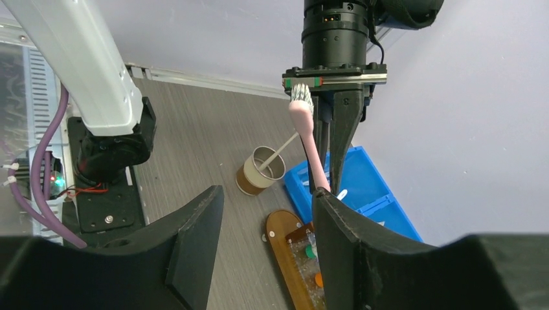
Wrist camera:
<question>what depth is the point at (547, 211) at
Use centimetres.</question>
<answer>62.9 centimetres.</answer>
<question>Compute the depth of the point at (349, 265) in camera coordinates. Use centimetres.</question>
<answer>7.8 centimetres.</answer>
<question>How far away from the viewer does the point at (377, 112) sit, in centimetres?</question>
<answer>92.0 centimetres.</answer>
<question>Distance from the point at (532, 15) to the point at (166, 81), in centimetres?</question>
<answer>85.3 centimetres.</answer>
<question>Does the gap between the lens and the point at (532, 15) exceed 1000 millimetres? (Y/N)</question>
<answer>N.</answer>
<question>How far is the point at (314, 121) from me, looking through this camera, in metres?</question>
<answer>0.223 metres.</answer>
